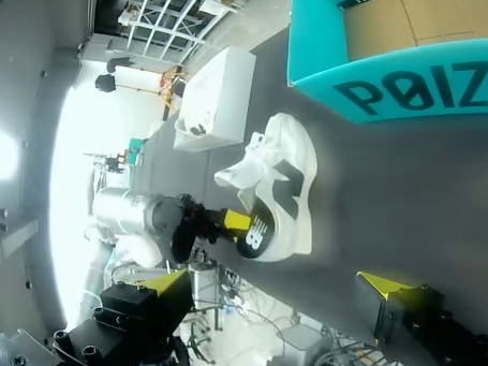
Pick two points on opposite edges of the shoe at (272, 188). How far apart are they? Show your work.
True size: about 23.6 cm
Opposite edges: (254, 133), (294, 252)
Size in the image = sqrt((294 - 254)^2 + (252 - 133)^2) = 126 px
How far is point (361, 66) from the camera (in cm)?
18.8
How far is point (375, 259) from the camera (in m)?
0.318
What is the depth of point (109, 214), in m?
0.399
